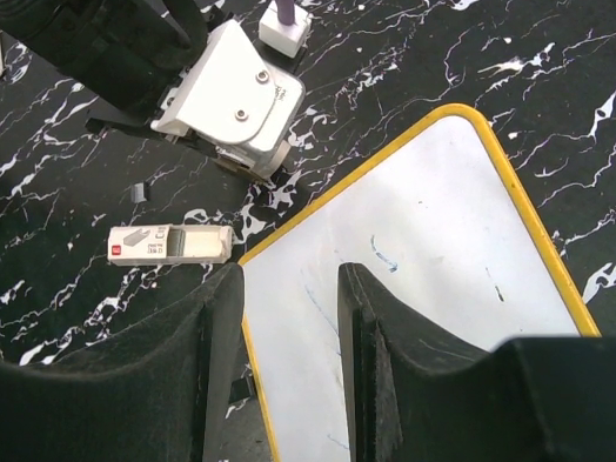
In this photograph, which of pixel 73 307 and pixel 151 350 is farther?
pixel 73 307

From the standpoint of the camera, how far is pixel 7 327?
410 millimetres

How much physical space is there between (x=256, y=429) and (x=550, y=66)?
1.182 ft

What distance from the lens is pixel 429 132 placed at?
0.231 metres

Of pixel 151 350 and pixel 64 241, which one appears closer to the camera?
pixel 151 350

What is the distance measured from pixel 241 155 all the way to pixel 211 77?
1.54 inches

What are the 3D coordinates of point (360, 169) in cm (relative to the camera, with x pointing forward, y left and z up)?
(26.2, -3.0, 3.5)

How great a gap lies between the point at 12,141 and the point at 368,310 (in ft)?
1.673

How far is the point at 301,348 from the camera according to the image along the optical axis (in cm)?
28.6

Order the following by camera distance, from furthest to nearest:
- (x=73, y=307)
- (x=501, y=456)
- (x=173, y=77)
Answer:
(x=73, y=307)
(x=173, y=77)
(x=501, y=456)

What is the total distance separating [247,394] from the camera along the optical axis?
0.335 meters

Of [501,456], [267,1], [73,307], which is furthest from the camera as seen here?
[267,1]

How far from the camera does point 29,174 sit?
460 mm

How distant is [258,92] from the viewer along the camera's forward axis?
0.202 m

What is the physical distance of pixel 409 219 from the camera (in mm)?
236

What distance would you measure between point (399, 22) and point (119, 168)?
0.956 feet

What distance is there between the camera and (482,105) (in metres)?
0.368

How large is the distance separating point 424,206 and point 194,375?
16.9cm

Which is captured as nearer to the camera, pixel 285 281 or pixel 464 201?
pixel 464 201

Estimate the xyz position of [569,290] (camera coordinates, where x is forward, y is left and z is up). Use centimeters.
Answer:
(18.1, -10.4, -2.4)

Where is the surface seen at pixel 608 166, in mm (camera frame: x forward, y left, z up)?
(329, -219, 47)

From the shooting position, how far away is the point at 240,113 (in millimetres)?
201

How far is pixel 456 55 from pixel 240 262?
0.251 m
